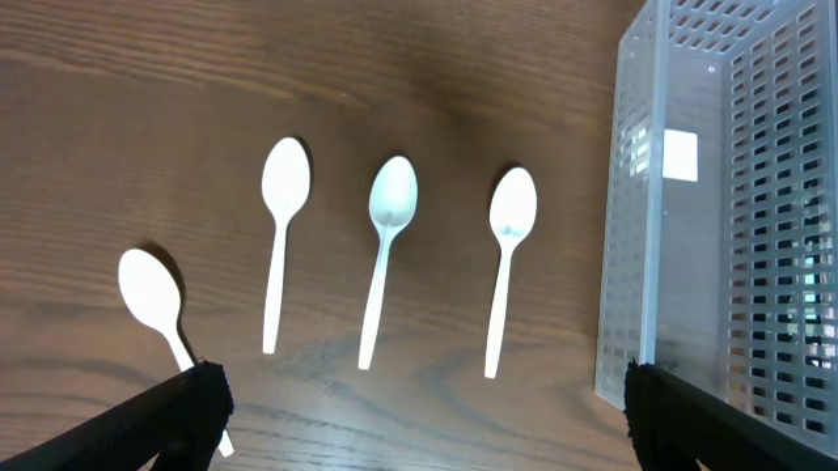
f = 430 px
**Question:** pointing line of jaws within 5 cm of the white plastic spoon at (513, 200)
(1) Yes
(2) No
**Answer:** (2)

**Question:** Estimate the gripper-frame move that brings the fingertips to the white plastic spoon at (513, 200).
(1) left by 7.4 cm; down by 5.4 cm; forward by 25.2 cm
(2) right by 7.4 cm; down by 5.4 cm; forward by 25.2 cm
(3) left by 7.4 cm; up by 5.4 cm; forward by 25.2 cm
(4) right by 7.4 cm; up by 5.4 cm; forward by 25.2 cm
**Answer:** (2)

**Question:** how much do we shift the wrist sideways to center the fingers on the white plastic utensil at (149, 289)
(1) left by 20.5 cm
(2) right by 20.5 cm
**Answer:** (1)

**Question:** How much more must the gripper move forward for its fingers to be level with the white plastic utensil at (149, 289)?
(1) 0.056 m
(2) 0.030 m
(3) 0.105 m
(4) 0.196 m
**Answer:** (4)

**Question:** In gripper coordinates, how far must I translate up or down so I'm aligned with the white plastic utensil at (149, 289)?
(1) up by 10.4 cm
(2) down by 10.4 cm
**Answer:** (2)

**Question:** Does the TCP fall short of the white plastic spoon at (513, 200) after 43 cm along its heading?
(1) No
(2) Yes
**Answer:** (1)

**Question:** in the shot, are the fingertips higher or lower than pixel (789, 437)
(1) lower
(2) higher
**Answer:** (2)

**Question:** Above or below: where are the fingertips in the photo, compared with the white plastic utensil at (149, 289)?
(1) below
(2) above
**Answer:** (1)

